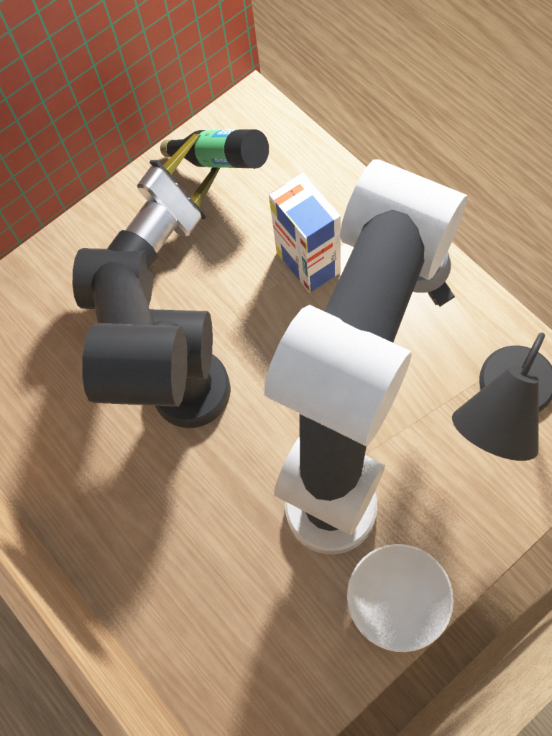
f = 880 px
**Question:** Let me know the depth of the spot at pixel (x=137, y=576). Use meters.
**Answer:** The spot at pixel (x=137, y=576) sits about 1.29 meters away.

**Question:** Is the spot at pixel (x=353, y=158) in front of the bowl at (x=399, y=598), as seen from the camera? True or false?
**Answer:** False

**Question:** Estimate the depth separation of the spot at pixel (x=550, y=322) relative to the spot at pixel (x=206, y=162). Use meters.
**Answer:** The spot at pixel (x=550, y=322) is farther by 0.71 meters.

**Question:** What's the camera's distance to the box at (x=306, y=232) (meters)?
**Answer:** Approximately 1.29 meters.

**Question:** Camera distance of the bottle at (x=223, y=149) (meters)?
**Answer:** 1.39 meters from the camera.

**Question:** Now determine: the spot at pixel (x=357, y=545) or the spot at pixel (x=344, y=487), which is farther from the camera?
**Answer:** The spot at pixel (x=357, y=545) is farther.

